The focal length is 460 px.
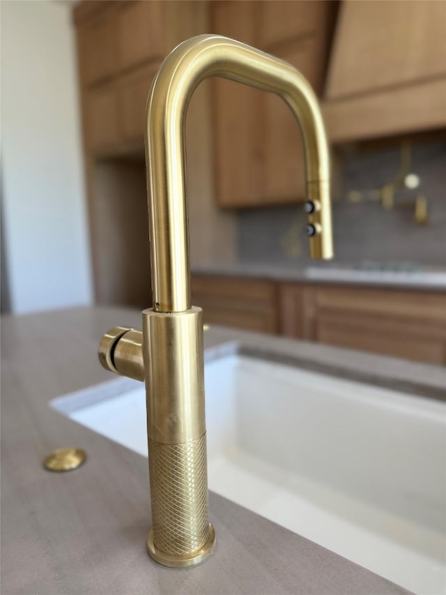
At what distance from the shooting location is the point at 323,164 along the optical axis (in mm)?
400

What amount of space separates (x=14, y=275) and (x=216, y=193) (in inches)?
48.9

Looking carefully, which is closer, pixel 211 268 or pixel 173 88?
pixel 173 88

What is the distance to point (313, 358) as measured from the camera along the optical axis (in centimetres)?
73

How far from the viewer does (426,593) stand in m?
0.42

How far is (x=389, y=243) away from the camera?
236 cm

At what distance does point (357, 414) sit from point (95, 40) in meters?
0.71

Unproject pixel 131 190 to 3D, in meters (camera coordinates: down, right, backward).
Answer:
(-0.68, -0.59, -2.96)

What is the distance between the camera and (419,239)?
7.43ft

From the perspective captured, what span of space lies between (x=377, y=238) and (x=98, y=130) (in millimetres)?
1584

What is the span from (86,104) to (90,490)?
172 cm

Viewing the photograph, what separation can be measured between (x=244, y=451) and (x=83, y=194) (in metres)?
2.43

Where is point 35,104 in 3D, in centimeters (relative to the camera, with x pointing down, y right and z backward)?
(-43, -42, -104)

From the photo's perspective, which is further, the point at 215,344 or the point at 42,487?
the point at 215,344

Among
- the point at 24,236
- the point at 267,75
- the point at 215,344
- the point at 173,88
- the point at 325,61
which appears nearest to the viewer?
the point at 173,88

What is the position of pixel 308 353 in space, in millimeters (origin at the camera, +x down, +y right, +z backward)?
(93, 142, -769)

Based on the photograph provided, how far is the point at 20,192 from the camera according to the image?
5.67ft

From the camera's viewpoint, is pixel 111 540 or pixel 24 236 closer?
pixel 111 540

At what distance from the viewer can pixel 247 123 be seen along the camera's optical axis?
243 centimetres

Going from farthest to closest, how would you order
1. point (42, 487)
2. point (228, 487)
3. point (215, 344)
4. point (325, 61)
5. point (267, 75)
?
point (325, 61) → point (215, 344) → point (228, 487) → point (42, 487) → point (267, 75)

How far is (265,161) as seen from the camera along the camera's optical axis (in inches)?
96.4

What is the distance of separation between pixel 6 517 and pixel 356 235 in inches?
91.7

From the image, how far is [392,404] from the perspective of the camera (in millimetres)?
616
